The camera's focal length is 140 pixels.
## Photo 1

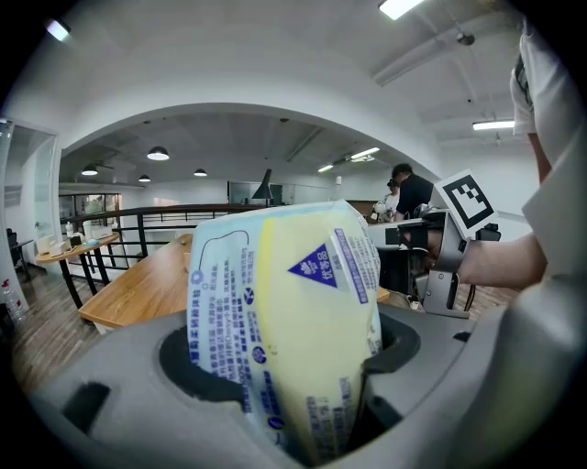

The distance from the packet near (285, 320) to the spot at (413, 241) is 16.2cm.
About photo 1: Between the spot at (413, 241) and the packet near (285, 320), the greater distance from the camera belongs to the spot at (413, 241).
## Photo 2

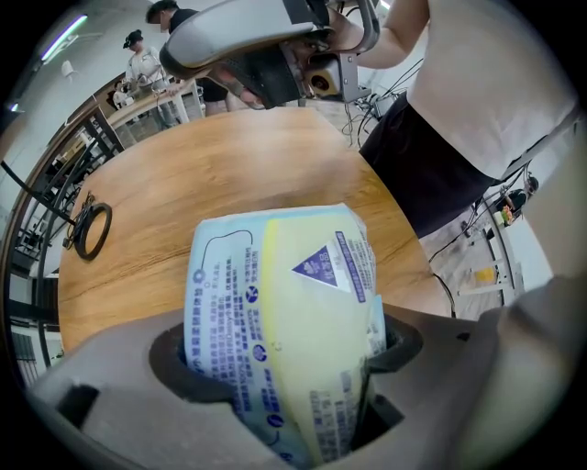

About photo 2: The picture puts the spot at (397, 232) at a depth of 23.8cm.
